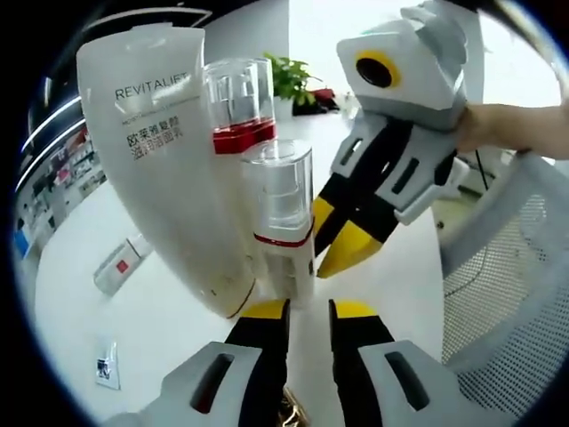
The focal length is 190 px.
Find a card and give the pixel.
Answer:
(107, 366)

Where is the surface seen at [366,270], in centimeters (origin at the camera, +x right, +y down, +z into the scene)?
(6.0, 4.8, 16.6)

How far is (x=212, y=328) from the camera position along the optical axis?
12.2 cm

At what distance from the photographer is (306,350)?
4.43 inches

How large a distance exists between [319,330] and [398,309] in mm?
69

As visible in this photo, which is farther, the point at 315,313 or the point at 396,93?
the point at 315,313

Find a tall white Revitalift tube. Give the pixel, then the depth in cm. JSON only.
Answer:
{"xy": [164, 151], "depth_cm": 4.8}

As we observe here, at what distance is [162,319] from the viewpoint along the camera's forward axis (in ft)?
0.392

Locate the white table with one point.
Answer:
(116, 311)

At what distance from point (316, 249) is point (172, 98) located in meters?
0.125

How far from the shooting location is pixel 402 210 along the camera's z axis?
95 millimetres

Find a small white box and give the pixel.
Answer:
[120,262]

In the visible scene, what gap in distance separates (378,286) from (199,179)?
0.516 ft

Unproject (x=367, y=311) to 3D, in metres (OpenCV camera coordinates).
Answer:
(0.033, 0.047, 0.084)

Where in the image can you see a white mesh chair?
(507, 294)

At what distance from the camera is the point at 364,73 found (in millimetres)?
83

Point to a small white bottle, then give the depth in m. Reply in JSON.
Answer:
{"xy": [280, 218], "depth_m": 0.083}

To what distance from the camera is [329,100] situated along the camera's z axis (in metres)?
1.143

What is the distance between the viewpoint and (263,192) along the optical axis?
7.7 centimetres

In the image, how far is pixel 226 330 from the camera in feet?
0.401

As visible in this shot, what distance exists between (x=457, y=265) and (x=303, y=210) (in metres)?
0.196

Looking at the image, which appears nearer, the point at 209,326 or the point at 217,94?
the point at 217,94

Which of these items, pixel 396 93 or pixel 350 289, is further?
pixel 350 289
